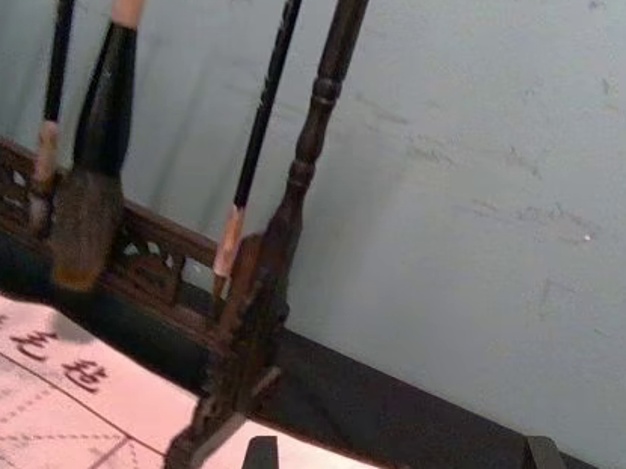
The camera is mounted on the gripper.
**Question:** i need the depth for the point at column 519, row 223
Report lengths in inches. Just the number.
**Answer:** 15.0

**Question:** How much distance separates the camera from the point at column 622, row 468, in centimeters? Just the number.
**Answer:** 39.4

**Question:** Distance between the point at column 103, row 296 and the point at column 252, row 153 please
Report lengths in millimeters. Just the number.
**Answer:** 205

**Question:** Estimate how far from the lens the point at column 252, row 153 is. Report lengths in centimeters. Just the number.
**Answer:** 28.0

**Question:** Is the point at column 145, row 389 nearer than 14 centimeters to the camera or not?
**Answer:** no

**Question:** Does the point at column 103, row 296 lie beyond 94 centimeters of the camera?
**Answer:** no

